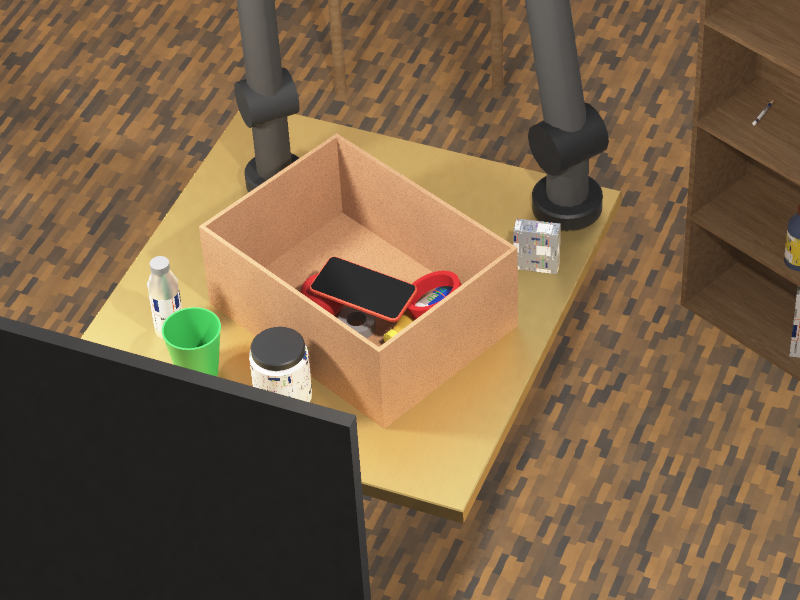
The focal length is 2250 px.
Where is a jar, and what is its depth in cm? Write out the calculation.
Position in the image: (281, 363)
Edge pixels: (251, 368), (308, 362)
Size in the image = √((308 − 251)² + (368 − 362)²) = 57 px
True size ≈ 8.6 cm
Depth = focal length × true size / size in the image = 2250 × 8.6 / 57 = 339.5 cm
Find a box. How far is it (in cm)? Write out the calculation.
Position in the image: (537, 245)
Edge pixels: (514, 245), (559, 247)
Size in the image = √((559 − 514)² + (247 − 245)²) = 45 px
True size ≈ 7.3 cm
Depth = focal length × true size / size in the image = 2250 × 7.3 / 45 = 365.0 cm
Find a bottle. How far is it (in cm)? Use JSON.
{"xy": [162, 292], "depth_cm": 350.8}
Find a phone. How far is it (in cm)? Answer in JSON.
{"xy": [363, 289], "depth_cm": 352.2}
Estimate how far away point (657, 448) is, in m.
4.62
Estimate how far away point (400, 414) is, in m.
3.44
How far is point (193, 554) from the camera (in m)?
2.98
